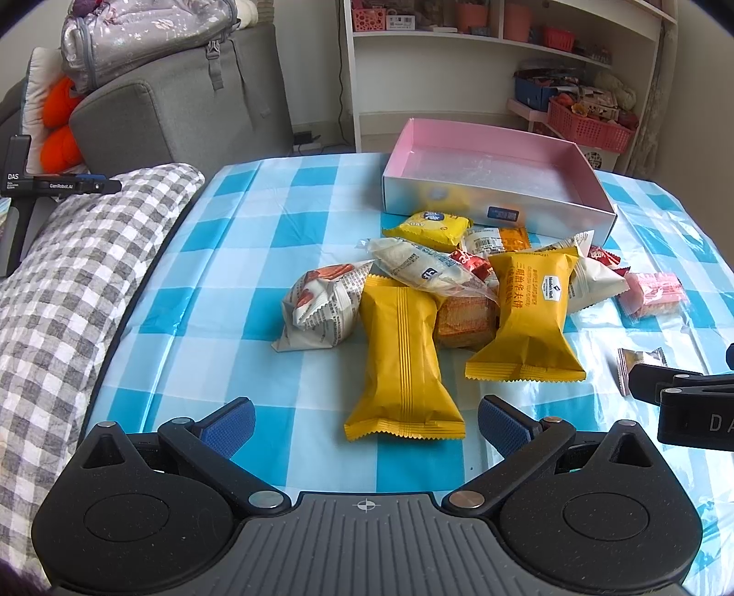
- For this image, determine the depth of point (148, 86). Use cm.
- 31.2 centimeters
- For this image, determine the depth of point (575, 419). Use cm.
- 20.1 centimeters
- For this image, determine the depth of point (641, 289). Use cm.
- 23.9 centimeters
